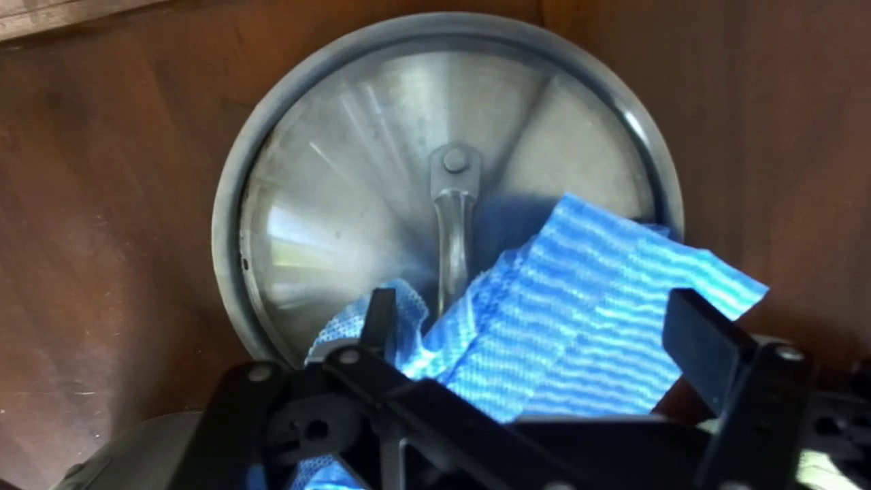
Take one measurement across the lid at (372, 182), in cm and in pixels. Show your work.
Real span ≈ 17.4 cm
Endpoints: (212, 235), (635, 96)
Span in the image = sqrt((635 - 212)^2 + (235 - 96)^2) = 445 px
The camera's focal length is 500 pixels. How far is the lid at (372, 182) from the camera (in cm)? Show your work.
Distance = focal length * real span / span in the image = 500 * 17.4 / 445 = 19.6 cm
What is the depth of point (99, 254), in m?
0.216
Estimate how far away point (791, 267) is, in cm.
21.9
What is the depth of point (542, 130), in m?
0.190
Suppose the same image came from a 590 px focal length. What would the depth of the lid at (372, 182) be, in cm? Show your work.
Distance = focal length * real span / span in the image = 590 * 17.4 / 445 = 23.1 cm
